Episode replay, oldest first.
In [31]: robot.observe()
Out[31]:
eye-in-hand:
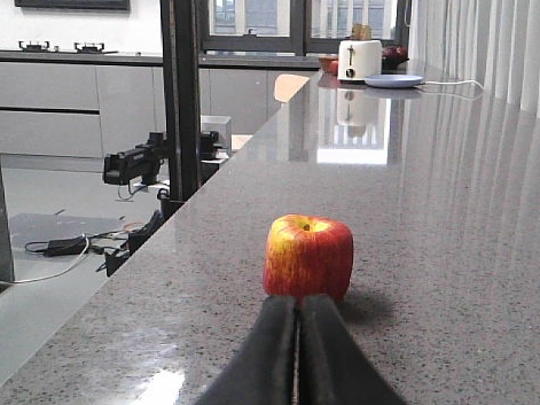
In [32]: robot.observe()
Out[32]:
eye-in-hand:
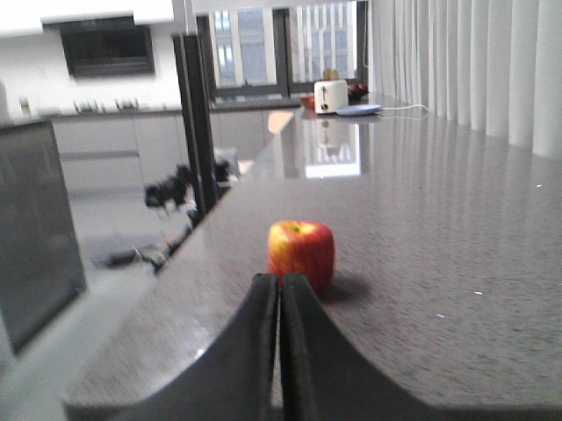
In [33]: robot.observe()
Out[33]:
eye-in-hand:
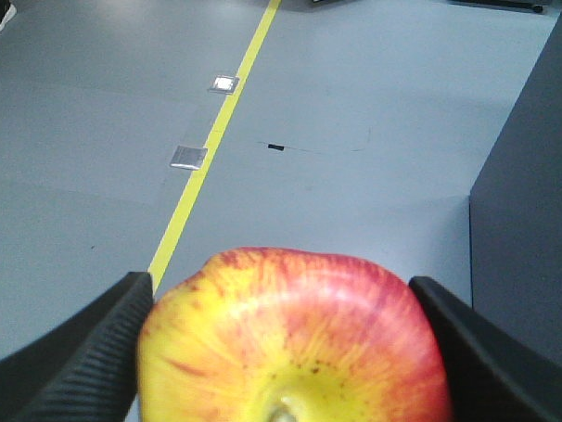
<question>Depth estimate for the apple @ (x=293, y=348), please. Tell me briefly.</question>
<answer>The apple @ (x=293, y=348) is at a depth of 9.7 cm.</answer>
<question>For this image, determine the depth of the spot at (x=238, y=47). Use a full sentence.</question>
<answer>Measured from the camera, the spot at (x=238, y=47) is 217.2 cm away.</answer>
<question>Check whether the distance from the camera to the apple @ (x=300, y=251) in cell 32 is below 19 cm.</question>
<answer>no</answer>
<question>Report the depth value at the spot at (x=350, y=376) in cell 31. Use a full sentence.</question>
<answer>The spot at (x=350, y=376) in cell 31 sits 8.7 cm from the camera.</answer>
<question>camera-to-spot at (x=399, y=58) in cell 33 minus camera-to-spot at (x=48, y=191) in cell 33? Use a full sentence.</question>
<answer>The additional distance from the camera to the spot at (x=399, y=58) in cell 33, beyond the spot at (x=48, y=191) in cell 33, is 42.3 cm.</answer>
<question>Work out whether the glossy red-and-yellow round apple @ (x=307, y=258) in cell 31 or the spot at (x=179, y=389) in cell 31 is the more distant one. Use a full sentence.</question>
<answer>Between the glossy red-and-yellow round apple @ (x=307, y=258) in cell 31 and the spot at (x=179, y=389) in cell 31, the more distant from the lens is the glossy red-and-yellow round apple @ (x=307, y=258) in cell 31.</answer>
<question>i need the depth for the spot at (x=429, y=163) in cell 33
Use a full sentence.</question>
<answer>Measured from the camera, the spot at (x=429, y=163) in cell 33 is 170.9 cm away.</answer>
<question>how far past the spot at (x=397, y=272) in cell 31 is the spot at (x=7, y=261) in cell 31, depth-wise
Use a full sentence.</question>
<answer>The front-to-back separation from the spot at (x=397, y=272) in cell 31 back to the spot at (x=7, y=261) in cell 31 is 200.0 cm.</answer>
